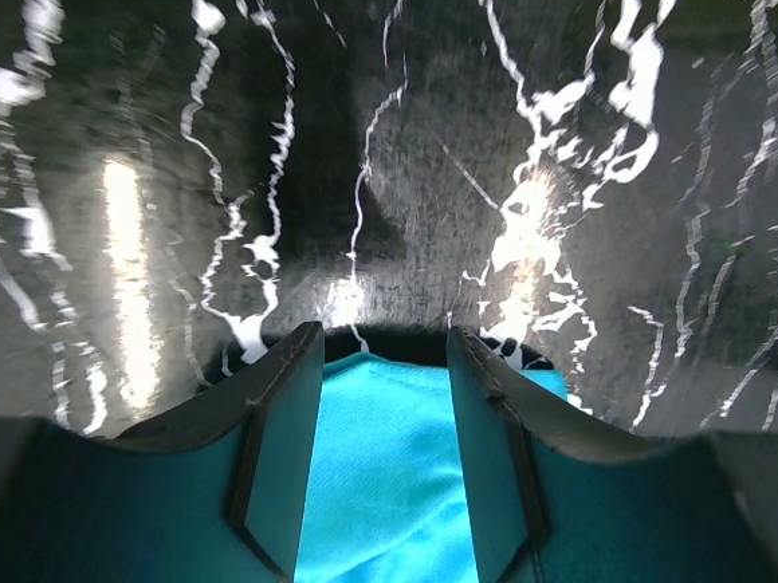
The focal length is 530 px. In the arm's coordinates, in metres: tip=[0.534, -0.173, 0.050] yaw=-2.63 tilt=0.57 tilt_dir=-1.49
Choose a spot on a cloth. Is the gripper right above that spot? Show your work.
Cloth: at (385, 508)
Where the gripper would land: (360, 286)
Offset right in the picture ≈ 0.006 m
Offset up in the picture ≈ -0.091 m
Picture right, in the arm's axes = (cos(yaw), sin(yaw)) = (cos(-2.63), sin(-2.63)) = (-0.872, -0.490)
Picture up, in the arm's axes = (-sin(yaw), cos(yaw)) = (0.490, -0.872)
Move = offset right × picture right + offset up × picture up = 0.006 × (-0.872, -0.490) + (-0.091) × (0.490, -0.872) = (-0.050, 0.076) m
Goal = tip + move = (0.534, -0.173) + (-0.050, 0.076) = (0.484, -0.097) m
Length of the move = √((-0.050)² + 0.076²) = 0.091 m
Lined up (within 0.02 m)? 0.091 ≥ 0.02, so no
